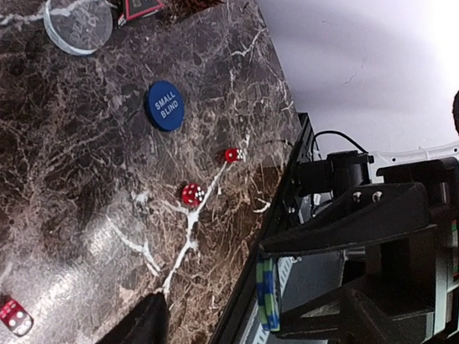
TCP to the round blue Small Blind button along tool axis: 19 cm
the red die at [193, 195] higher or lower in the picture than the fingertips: higher
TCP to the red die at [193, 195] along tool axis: 16 cm
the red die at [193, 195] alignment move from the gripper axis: 5 cm to the left / 5 cm down
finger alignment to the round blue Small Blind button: 8 cm to the left / 3 cm up
